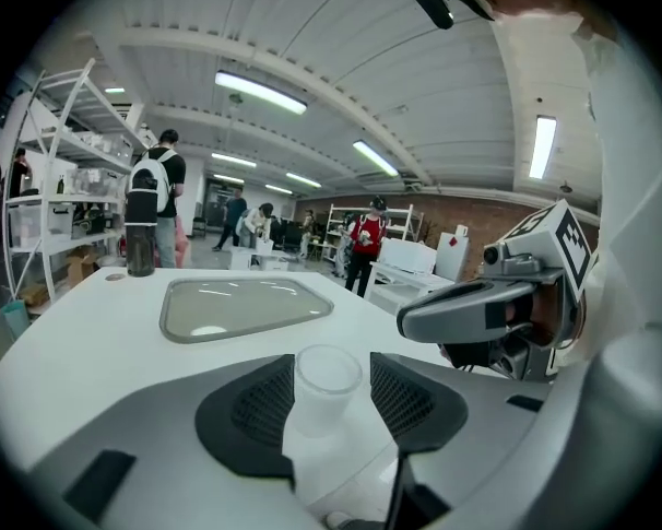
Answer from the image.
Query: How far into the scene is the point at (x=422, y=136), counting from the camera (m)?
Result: I'd say 2.176 meters.
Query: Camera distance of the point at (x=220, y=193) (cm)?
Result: 541.0 centimeters.
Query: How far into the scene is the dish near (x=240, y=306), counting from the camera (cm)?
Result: 32.5 centimeters.
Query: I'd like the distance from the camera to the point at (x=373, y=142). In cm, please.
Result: That's 283.9 centimeters.
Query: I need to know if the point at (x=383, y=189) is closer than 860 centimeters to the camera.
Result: Yep.
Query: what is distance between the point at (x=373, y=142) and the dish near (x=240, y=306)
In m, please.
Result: Close to 3.719 meters.
